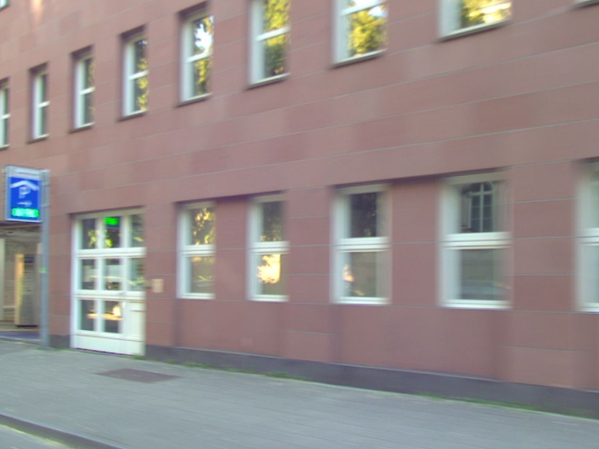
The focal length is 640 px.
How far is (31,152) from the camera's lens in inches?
497

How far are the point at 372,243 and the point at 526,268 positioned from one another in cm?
197

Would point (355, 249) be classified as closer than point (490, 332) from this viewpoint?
No

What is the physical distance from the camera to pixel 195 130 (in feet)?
32.6

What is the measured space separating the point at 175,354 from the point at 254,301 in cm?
182

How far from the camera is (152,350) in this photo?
10186 mm

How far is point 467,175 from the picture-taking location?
24.6 ft

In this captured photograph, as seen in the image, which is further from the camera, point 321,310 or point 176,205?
point 176,205

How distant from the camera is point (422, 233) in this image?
25.1ft

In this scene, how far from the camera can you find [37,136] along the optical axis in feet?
42.8

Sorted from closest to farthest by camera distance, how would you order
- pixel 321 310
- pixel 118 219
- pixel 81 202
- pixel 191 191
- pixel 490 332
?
1. pixel 490 332
2. pixel 321 310
3. pixel 191 191
4. pixel 81 202
5. pixel 118 219

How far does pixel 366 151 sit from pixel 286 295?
2283mm

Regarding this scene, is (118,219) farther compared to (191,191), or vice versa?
(118,219)

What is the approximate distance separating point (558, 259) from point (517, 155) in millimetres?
1130

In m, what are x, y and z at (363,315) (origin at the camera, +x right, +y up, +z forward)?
(0.80, -1.11, 8.05)

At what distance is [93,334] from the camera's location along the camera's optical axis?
1152cm

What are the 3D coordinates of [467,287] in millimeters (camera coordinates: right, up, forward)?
(1930, -709, 7448)

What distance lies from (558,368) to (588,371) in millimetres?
267

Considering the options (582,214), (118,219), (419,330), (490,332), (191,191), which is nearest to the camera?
(582,214)

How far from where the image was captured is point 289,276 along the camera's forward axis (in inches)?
366

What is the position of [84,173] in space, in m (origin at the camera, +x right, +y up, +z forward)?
(-3.95, 0.91, 11.61)

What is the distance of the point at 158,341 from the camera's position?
10.1 meters

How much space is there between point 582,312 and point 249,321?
447 centimetres
